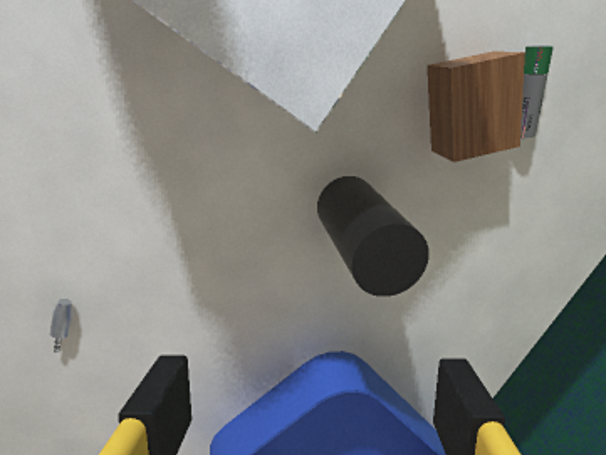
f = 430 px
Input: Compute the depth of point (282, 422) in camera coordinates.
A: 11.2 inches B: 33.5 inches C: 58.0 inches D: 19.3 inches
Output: A: 11.2 inches
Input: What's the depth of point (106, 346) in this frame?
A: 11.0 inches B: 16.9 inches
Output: A: 11.0 inches
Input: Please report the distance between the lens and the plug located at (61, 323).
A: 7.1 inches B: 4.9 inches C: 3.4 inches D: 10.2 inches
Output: D: 10.2 inches
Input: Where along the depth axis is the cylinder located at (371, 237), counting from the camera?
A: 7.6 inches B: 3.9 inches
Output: A: 7.6 inches
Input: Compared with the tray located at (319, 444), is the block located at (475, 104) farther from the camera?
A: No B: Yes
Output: A: No
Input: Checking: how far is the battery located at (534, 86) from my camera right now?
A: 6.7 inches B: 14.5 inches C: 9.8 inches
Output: C: 9.8 inches
